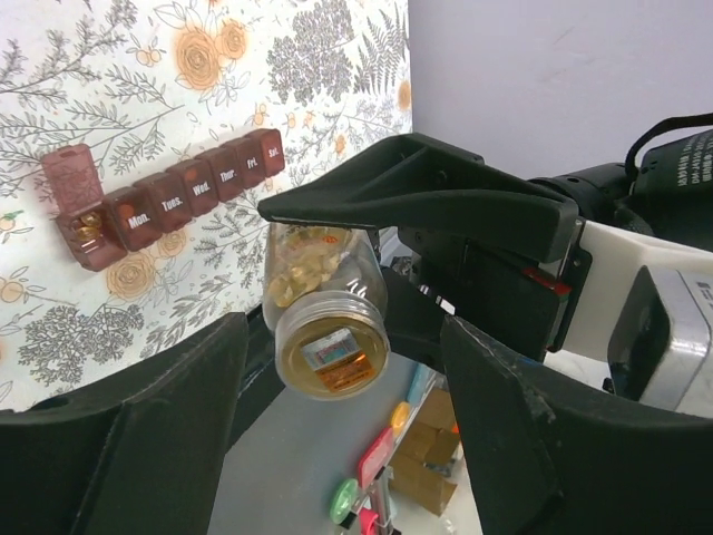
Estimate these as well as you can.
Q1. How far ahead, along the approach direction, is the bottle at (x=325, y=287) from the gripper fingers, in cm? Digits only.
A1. 1.3

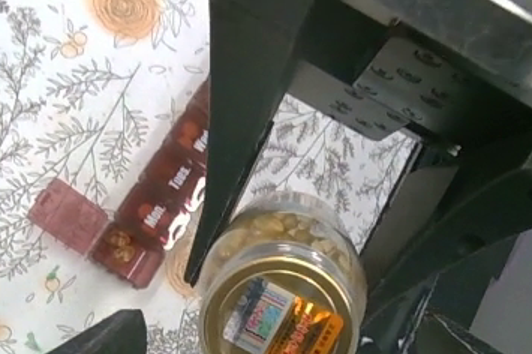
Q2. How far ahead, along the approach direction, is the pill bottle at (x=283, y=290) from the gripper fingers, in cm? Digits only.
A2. 0.8

